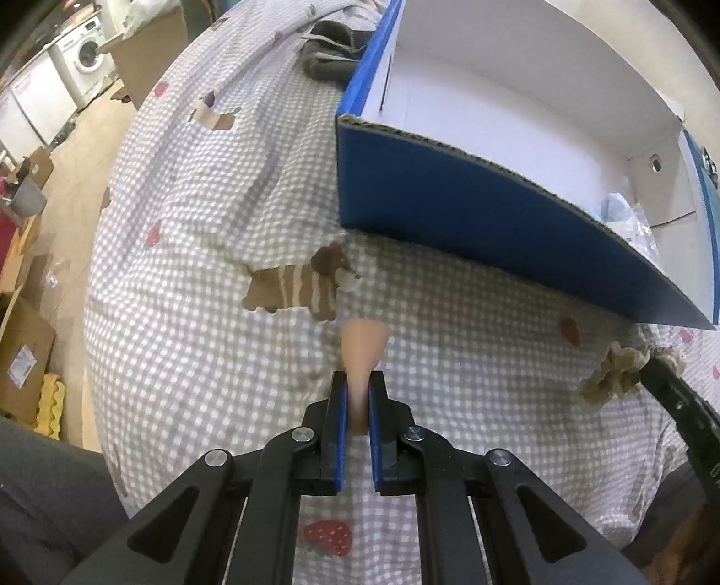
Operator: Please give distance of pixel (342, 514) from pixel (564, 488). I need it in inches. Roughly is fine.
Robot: 6 in.
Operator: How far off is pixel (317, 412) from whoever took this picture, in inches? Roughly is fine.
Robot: 3 in.
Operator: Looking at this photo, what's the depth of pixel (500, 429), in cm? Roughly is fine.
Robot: 14 cm.
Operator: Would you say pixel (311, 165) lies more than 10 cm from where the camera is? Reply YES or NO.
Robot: YES.
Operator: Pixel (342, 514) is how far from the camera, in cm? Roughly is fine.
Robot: 10 cm.
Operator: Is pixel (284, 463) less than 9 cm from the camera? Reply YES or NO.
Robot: YES.
